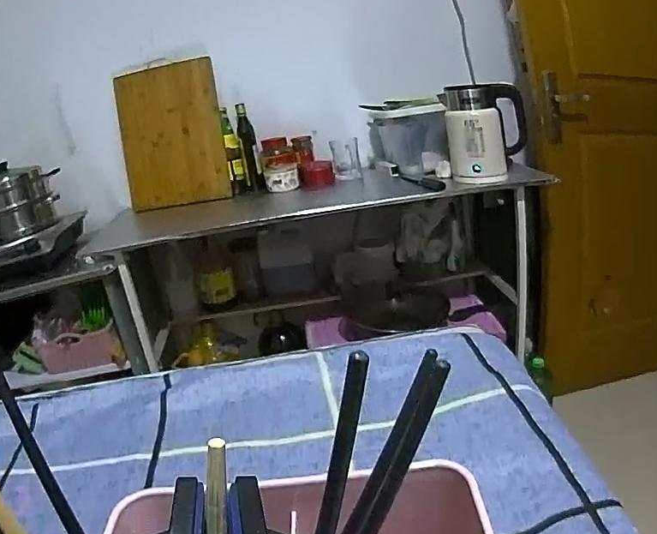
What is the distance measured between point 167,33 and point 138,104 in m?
0.242

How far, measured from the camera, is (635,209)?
1.412m

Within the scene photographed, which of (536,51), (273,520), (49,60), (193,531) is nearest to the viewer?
(193,531)

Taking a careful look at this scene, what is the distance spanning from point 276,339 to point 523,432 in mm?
1286

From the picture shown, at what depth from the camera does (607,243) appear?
142.9 cm

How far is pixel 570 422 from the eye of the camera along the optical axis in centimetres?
142.7

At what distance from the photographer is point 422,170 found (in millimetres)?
1414

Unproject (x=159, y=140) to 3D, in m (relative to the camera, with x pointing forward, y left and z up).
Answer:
(1.490, 0.482, 0.391)

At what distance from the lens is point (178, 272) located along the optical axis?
4.912 feet

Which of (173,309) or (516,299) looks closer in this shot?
(516,299)

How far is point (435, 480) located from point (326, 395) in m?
0.307

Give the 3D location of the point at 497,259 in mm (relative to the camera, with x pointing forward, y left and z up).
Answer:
(1554, -515, 38)

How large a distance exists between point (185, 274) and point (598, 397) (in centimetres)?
135.8

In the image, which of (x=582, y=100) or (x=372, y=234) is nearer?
(x=582, y=100)

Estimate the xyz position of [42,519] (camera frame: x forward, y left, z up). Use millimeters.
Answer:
(355, 234, -208)

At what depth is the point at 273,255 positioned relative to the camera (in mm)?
1548

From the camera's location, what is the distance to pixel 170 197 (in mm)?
1523

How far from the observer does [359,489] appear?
19.8cm

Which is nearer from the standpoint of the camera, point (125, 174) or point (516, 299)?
point (516, 299)

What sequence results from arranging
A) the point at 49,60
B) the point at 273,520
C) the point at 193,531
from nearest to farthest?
the point at 193,531 < the point at 273,520 < the point at 49,60

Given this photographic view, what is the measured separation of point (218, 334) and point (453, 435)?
1.303m

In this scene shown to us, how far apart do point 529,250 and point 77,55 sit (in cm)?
146.0

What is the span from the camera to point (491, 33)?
1567 millimetres
